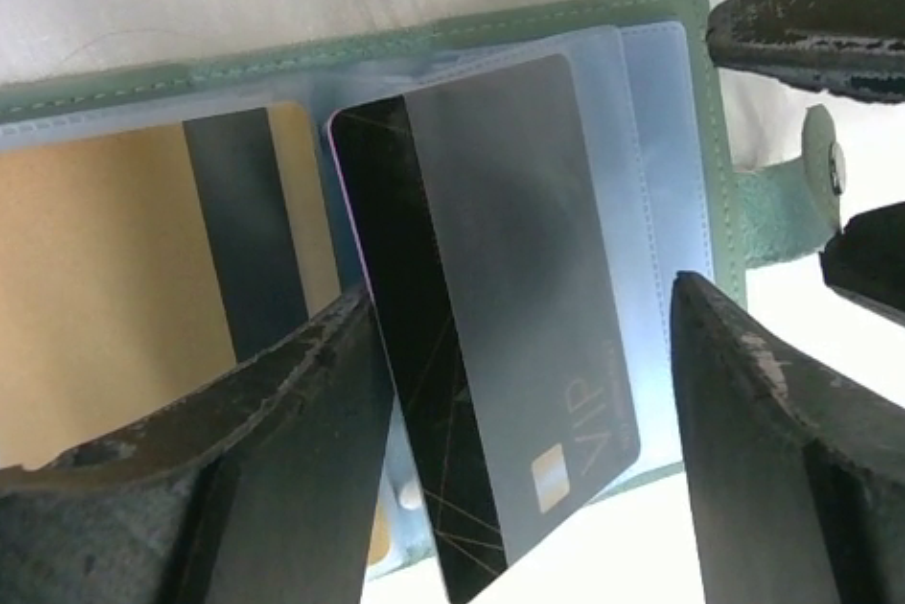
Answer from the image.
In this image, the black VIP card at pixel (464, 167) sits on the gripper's left.
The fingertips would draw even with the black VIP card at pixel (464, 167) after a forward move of 0.8 centimeters.
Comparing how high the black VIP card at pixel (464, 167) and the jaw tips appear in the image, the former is higher.
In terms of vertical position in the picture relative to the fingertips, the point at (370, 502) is further down.
